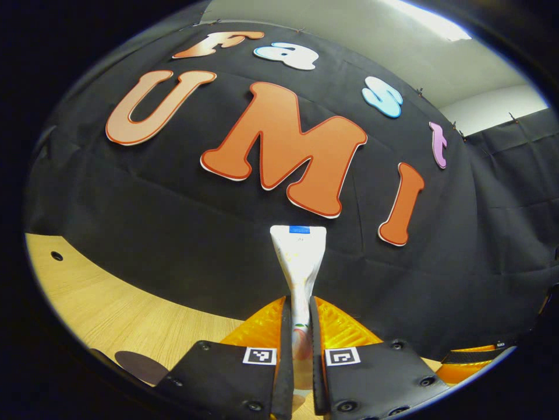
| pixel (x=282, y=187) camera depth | 45.8 cm |
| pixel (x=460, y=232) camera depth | 68.5 cm |
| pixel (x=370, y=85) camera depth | 51.9 cm |
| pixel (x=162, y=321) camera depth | 29.9 cm |
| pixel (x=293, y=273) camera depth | 12.2 cm |
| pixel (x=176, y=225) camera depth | 40.0 cm |
